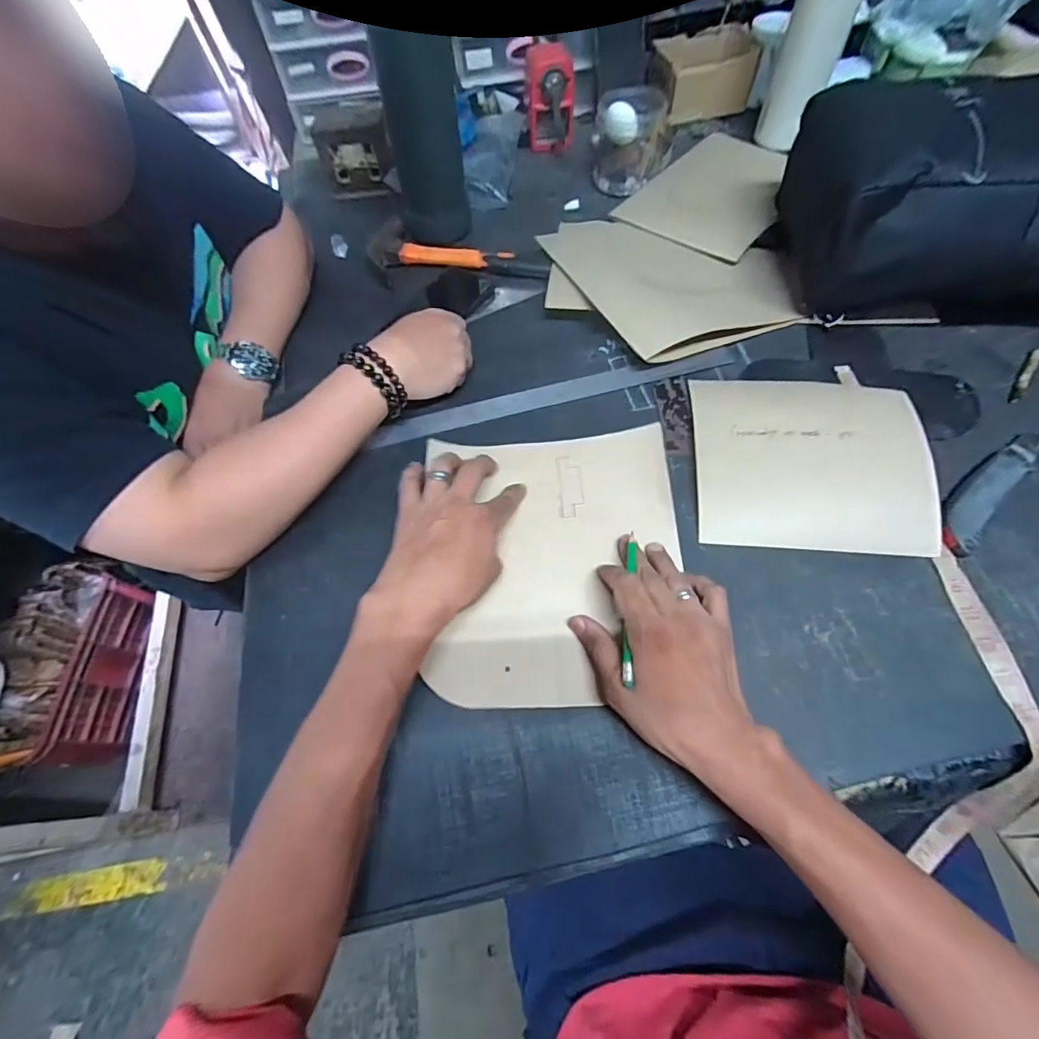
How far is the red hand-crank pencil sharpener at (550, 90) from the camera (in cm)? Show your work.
Edge pixels: (550, 42), (550, 152)
Physical size ≈ 17.6 cm
Apparent size = 152 - 42 = 110 px
Focal length ≈ 470 px
Distance = focal length × physical size / apparent size = 470 × 17.6 / 110 = 75.2 cm
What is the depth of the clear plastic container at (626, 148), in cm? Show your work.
Edge pixels: (630, 86), (630, 195)
Physical size ≈ 16.3 cm
Apparent size = 195 - 86 = 109 px
Distance = focal length × physical size / apparent size = 470 × 16.3 / 109 = 70.3 cm
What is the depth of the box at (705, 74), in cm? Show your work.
Edge pixels: (649, 68), (757, 68)
Physical size ≈ 18.2 cm
Apparent size = 757 - 649 = 108 px
Distance = focal length × physical size / apparent size = 470 × 18.2 / 108 = 79.2 cm
